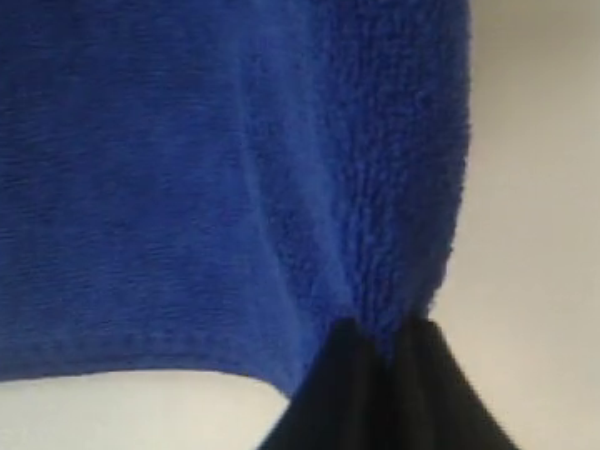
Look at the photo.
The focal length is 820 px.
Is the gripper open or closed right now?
The gripper looks closed or nearly closed, with its dark fingers close together at the bottom of the view.
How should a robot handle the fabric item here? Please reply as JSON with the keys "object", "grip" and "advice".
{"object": "blue cloth", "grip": "pinch an edge or corner", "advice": "lift slowly so it doesn't slip or bunch up"}
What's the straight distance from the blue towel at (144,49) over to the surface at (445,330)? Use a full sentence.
The actual distance between the blue towel at (144,49) and the surface at (445,330) is close to 0.093 meters.
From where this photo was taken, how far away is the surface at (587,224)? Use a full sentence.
Looking through the camera, the surface at (587,224) is about 0.185 meters away.
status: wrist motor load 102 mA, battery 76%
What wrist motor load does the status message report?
The status message reports a wrist motor load of 102 mA.
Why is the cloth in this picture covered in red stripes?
It has no red stripes; it's plain blue.
